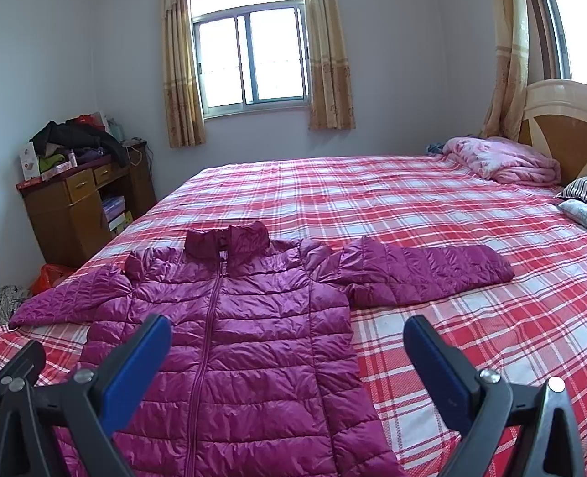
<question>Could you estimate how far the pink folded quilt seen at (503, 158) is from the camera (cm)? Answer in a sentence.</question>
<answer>The distance between the lens and the pink folded quilt seen at (503, 158) is 101.9 centimetres.</answer>
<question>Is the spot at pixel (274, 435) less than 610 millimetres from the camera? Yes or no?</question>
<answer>yes</answer>
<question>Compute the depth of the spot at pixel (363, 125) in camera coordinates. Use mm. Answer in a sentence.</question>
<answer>The camera is separated from the spot at pixel (363, 125) by 2326 millimetres.</answer>
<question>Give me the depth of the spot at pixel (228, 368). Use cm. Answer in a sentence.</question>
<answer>The distance between the lens and the spot at pixel (228, 368) is 34.0 centimetres.</answer>
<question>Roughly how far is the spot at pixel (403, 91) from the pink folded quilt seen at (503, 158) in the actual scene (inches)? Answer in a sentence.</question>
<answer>Measured in 3D, the distance from the spot at pixel (403, 91) to the pink folded quilt seen at (503, 158) is 57.4 inches.</answer>
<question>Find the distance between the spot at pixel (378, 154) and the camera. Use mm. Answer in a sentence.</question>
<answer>From the viewpoint of this photo, the spot at pixel (378, 154) is 2428 millimetres away.</answer>
